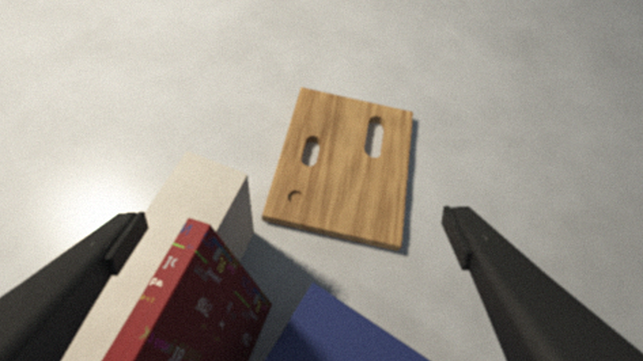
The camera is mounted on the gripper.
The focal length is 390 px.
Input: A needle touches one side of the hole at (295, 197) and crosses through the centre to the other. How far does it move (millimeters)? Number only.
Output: 11
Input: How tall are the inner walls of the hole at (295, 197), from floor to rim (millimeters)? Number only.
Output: 3
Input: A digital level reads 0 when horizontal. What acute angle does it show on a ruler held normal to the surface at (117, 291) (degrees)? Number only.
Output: 90
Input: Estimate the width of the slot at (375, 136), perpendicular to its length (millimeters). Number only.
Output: 15
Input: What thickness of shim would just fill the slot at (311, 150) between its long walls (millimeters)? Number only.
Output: 12
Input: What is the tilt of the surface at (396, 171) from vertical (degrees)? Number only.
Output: 90
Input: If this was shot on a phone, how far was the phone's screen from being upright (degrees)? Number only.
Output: 62
